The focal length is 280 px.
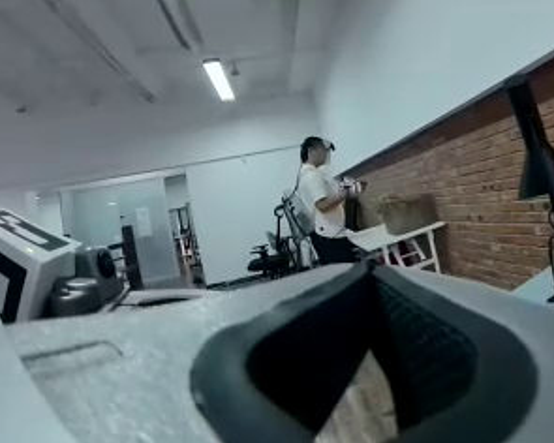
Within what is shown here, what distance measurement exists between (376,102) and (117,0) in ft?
9.438

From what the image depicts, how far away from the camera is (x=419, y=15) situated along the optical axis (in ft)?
3.671

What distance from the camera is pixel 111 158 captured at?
496.3 centimetres

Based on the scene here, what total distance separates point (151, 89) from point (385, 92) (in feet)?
13.037

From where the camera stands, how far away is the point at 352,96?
103.73 inches

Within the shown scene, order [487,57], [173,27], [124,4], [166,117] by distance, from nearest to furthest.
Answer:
[487,57]
[173,27]
[124,4]
[166,117]

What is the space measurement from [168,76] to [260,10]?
2236 mm

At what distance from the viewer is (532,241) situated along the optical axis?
1030mm

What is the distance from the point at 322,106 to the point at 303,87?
659 millimetres

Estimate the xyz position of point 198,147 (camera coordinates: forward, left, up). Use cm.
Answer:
(485.8, 137.2, 119.2)

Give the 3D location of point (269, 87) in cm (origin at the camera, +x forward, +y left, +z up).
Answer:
(460.3, 21.9, 226.5)

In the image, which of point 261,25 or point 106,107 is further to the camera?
point 106,107

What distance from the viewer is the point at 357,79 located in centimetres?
233.5

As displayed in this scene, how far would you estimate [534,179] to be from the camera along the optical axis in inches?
14.89

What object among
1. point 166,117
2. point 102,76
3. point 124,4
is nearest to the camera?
point 124,4

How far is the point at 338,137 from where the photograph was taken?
356.5 cm

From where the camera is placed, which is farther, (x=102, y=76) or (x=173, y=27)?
(x=102, y=76)

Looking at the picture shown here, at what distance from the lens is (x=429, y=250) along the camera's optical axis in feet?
6.265

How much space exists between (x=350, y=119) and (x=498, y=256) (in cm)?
211.9

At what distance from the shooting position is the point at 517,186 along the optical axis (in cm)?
102.3

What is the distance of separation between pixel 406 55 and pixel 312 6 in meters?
1.574

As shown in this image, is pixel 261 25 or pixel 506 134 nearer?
pixel 506 134

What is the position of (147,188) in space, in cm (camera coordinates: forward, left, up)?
(572.4, 255.4, 53.7)
